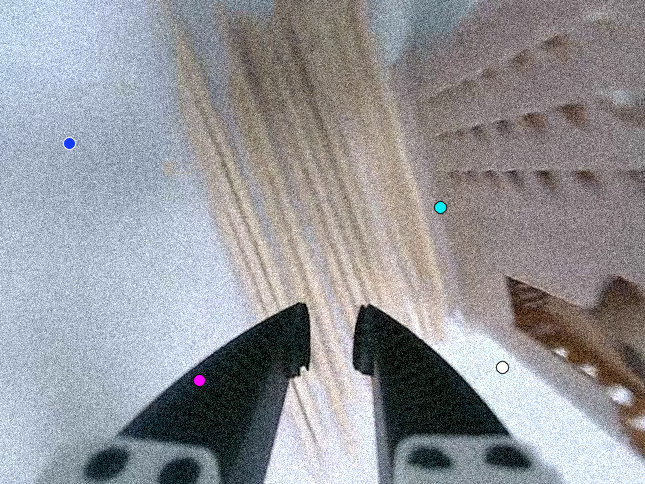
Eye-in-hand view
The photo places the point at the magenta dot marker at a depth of 9.8cm.
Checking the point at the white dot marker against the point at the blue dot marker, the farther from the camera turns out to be the point at the white dot marker.
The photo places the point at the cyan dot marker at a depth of 21.7cm.
